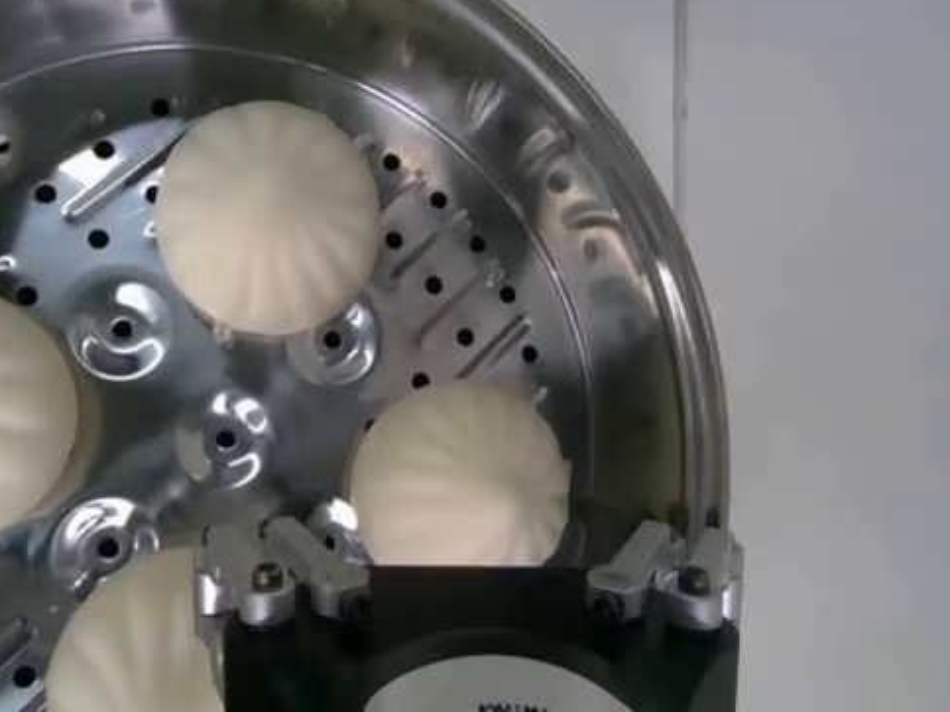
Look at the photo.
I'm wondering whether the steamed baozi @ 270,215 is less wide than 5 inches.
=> yep
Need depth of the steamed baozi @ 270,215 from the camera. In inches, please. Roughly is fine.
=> 8 inches
